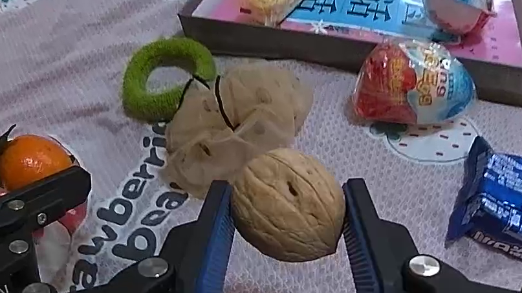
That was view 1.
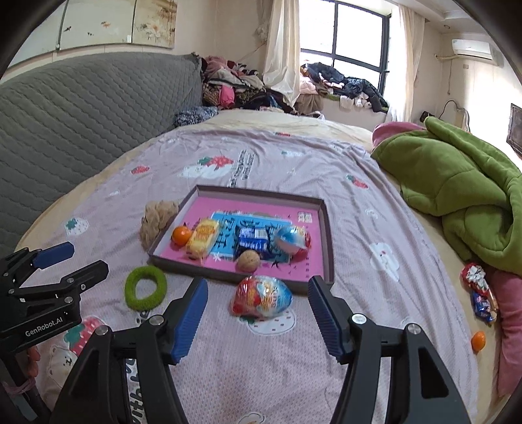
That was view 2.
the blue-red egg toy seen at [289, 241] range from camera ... 306 mm.
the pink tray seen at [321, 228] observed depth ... 391 mm.
